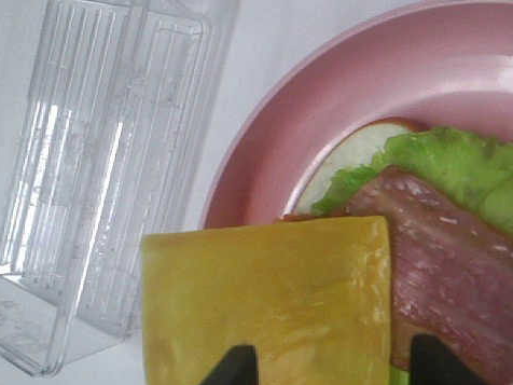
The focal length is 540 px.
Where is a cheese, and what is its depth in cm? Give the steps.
Location: (295, 290)
Endpoints: (144, 334), (389, 327)
Apparent size = √((389 - 144)² + (334 - 327)²) = 245 px
Actual size ≈ 8.5 cm
Depth = focal length · actual size / apparent size = 540 · 8.5 / 245 = 18.7 cm
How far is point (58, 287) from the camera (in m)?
0.309
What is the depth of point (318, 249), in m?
0.186
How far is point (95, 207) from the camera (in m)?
0.236
